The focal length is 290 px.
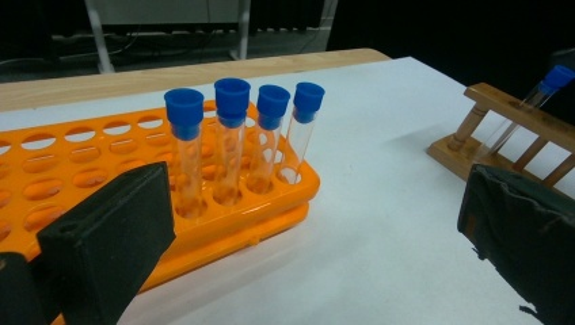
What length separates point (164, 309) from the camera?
0.169 metres

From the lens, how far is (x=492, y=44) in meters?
0.873

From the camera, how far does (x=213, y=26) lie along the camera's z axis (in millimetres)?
2055

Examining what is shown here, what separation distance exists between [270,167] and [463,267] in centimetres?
17.5

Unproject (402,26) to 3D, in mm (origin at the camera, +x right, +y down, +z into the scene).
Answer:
(451, -533, 1140)

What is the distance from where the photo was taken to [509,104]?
26.6 centimetres

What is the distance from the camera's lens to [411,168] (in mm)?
313

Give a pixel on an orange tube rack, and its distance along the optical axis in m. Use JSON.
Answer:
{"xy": [82, 163], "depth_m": 0.183}

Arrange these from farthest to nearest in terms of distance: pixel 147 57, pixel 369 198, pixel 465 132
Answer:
pixel 147 57, pixel 465 132, pixel 369 198

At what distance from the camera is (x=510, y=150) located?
1.228 feet

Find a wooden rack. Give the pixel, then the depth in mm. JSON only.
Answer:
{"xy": [505, 100], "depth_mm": 273}

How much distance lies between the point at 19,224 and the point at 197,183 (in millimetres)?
87

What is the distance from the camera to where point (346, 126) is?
352 mm

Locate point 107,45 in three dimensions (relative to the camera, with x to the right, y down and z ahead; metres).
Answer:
(-1.025, -0.675, 1.673)

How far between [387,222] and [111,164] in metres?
0.212

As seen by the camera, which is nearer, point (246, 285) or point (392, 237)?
point (246, 285)

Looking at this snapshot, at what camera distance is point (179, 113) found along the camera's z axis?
0.402ft

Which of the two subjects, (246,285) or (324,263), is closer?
(246,285)

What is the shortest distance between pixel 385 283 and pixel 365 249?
0.091 feet
